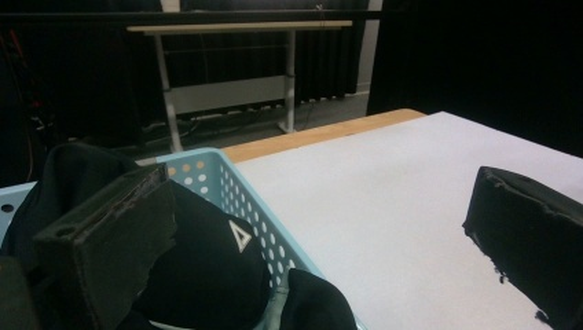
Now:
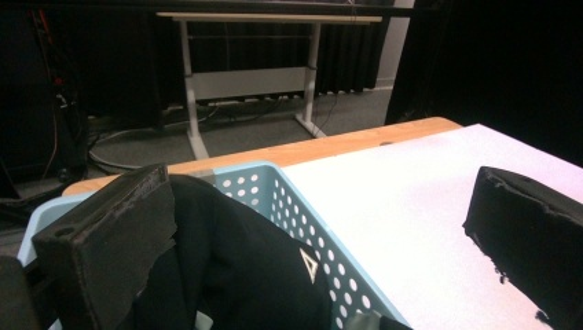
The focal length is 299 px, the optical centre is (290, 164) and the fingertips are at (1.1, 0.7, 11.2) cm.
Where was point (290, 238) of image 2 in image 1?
[223, 213]
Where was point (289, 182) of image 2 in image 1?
[231, 165]
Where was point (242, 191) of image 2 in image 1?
[189, 179]
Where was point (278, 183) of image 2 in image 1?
[223, 168]
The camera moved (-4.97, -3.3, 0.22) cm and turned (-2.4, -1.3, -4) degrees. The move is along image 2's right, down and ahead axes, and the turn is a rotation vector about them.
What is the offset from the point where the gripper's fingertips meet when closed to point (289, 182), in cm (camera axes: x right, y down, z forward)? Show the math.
Same point in image 1: (231, 165)
Lens distortion: small
Corrected for the turn = (231, 165) rotated by (2.4, 1.3, 4) degrees = (238, 149)
Disparity in x = 238 - 289 = -51 px
Pixels from centre = 238 - 290 = -52 px
Depth = (focal length * move right - pixels from centre * move ahead) / disparity = (299 * (-4.97) - (-52) * 0.22) / (-51) = (-1486.03 - (-11.44)) / (-51) = -1474.59 / (-51) = 28.9 cm
Right of the camera = (x - centre x) * depth / focal length = (289 - 290) * 28.9 / 299 = -0.1 cm
Down from the camera = (y - centre y) * depth / focal length = (182 - 164) * 28.9 / 299 = 1.7 cm
Offset = (right, down, depth) - fingertips = (-0.1, 1.7, 28.9) - (1.1, 0.7, 11.2) = (-1.2, 1.0, 17.7) cm
Is that point where the fingertips would close? no
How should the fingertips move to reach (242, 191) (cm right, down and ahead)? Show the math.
Same point in image 1: (189, 179)
Lens distortion: small
Corrected for the turn = (189, 179) rotated by (2.4, 1.3, 4) degrees = (196, 160)
Disparity in x = 196 - 242 = -46 px
Pixels from centre = 196 - 290 = -94 px
Depth = (focal length * move right - pixels from centre * move ahead) / disparity = (299 * (-4.97) - (-94) * 0.22) / (-46) = (-1486.03 - (-20.68)) / (-46) = -1465.35 / (-46) = 31.9 cm
Right of the camera = (x - centre x) * depth / focal length = (242 - 290) * 31.9 / 299 = -5.1 cm
Down from the camera = (y - centre y) * depth / focal length = (191 - 164) * 31.9 / 299 = 2.9 cm
Offset = (right, down, depth) - fingertips = (-5.1, 2.9, 31.9) - (1.1, 0.7, 11.2) = (-6.2, 2.2, 20.7) cm
Is that point where the fingertips would close? no
